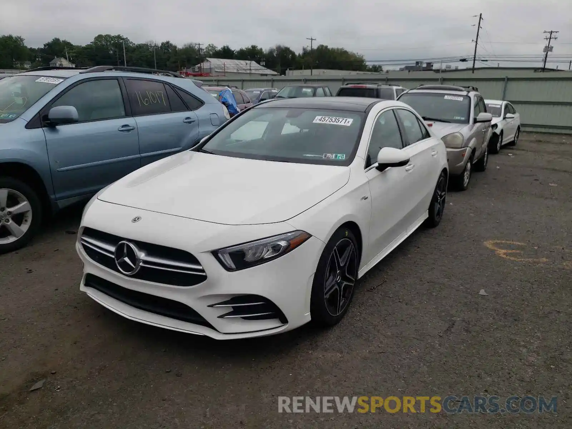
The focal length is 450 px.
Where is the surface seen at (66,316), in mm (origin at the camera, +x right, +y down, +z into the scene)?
(-1679, 779, 3436)

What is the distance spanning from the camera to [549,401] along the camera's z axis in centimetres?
267

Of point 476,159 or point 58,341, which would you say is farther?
point 476,159

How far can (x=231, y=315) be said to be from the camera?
275 cm

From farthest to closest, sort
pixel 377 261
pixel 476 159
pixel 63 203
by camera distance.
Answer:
pixel 476 159, pixel 63 203, pixel 377 261

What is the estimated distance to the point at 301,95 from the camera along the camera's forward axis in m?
15.6

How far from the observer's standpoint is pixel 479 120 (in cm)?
834

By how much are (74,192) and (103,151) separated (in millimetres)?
571

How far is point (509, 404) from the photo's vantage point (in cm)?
264

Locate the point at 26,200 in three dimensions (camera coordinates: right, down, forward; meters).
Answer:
(-2.68, -0.14, 4.63)

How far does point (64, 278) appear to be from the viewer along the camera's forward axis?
4078 mm

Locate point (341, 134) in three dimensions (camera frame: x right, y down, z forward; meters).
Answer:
(0.48, -0.70, 3.94)

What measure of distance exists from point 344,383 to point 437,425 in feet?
1.88

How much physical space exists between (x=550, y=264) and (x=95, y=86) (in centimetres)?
550

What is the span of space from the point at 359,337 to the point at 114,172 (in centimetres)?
359

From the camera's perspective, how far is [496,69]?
59719 mm

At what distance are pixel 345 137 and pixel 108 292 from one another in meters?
2.27

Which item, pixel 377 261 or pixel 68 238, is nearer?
pixel 377 261

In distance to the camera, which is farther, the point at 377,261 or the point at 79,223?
the point at 79,223

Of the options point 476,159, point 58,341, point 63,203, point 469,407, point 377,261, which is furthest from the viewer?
point 476,159

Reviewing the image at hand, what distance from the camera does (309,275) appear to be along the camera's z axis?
2902 mm

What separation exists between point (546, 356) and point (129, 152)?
4.74 metres

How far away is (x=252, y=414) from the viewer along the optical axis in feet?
8.14
